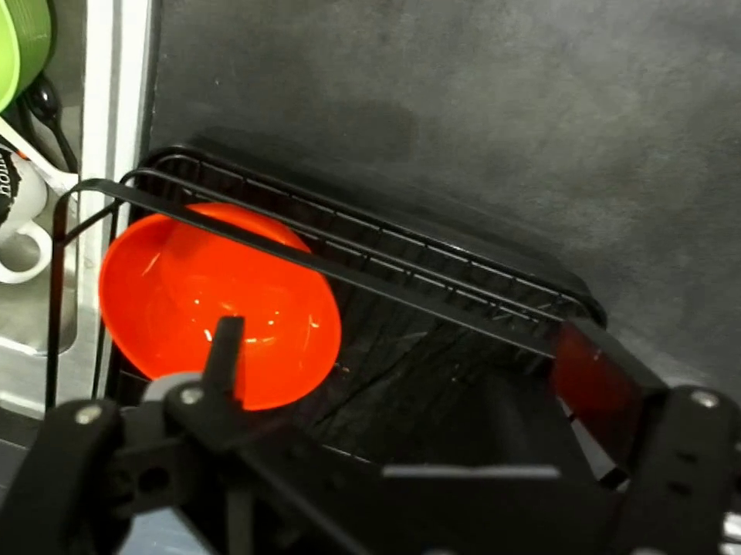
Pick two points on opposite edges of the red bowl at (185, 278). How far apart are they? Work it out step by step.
Real size ≈ 13.8 cm
Opposite edges: (101, 276), (334, 361)
Size in the image = sqrt((334 - 101)^2 + (361 - 276)^2) = 248 px
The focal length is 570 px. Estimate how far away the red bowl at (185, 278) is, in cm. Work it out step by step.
Distance = focal length * real size / size in the image = 570 * 13.8 / 248 = 31.7 cm
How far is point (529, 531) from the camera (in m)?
0.083
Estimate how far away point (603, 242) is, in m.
0.346
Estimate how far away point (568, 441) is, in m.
0.297
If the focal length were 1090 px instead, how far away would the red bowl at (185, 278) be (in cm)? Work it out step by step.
Distance = focal length * real size / size in the image = 1090 * 13.8 / 248 = 60.7 cm
